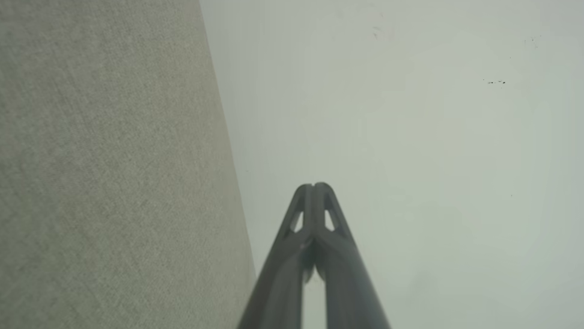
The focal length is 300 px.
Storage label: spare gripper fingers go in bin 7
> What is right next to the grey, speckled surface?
A smooth white surface
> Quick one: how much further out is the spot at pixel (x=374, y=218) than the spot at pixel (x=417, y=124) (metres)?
0.149
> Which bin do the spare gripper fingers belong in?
The spare gripper fingers belong in bin 7.
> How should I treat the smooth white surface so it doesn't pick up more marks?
Avoid scraping it; wipe gently
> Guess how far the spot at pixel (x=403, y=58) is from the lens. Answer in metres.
0.555
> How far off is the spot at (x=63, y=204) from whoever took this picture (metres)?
0.167
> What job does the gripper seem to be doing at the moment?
No clear task is under way, as the gripper isn't holding anything.
